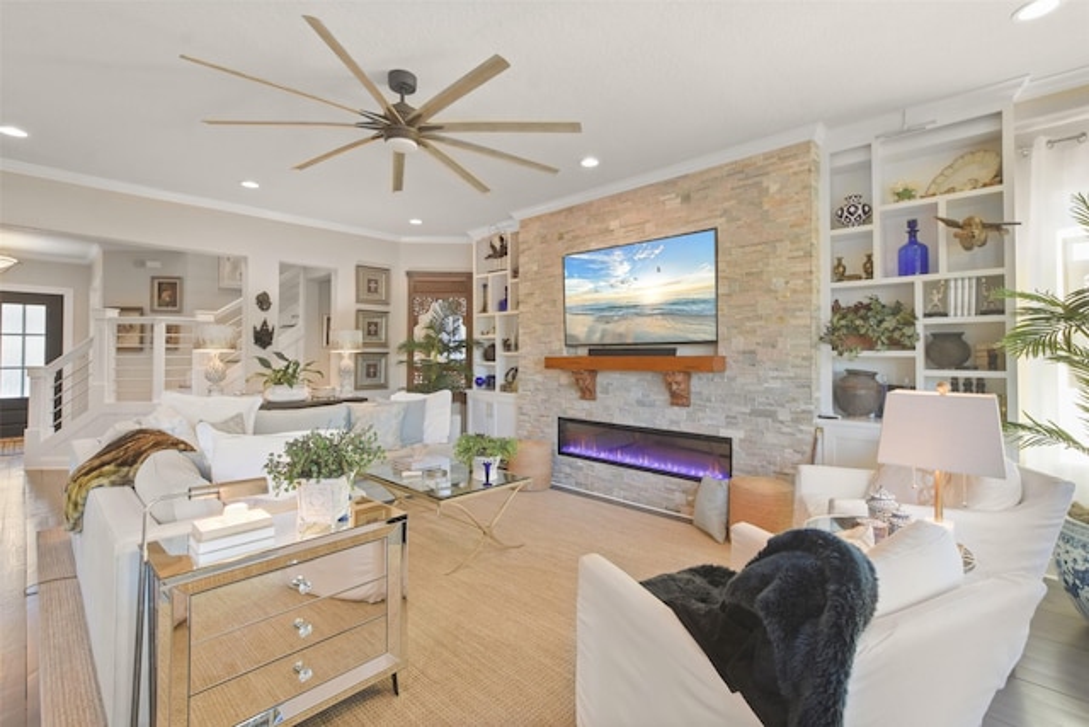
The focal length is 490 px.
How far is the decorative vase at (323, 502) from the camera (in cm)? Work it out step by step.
Edge pixels: (323, 478), (323, 533)
Actual span ≈ 20.1 cm
Apparent span = 533 - 478 = 55 px
Depth = focal length * actual span / apparent span = 490 * 20.1 / 55 = 179.1 cm
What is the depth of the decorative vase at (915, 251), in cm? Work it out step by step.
Edge pixels: (913, 218), (913, 276)
Actual span ≈ 38.9 cm
Apparent span = 276 - 218 = 58 px
Depth = focal length * actual span / apparent span = 490 * 38.9 / 58 = 328.6 cm
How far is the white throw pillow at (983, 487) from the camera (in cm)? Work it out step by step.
Edge pixels: (944, 503), (1021, 479)
Actual span ≈ 36.1 cm
Apparent span = sqrt((1021 - 944)^2 + (503 - 479)^2) = 81 px
Depth = focal length * actual span / apparent span = 490 * 36.1 / 81 = 218.4 cm
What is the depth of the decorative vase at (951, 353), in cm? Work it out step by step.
Edge pixels: (924, 350), (971, 350)
Actual span ≈ 30.8 cm
Apparent span = 971 - 924 = 47 px
Depth = focal length * actual span / apparent span = 490 * 30.8 / 47 = 321.1 cm
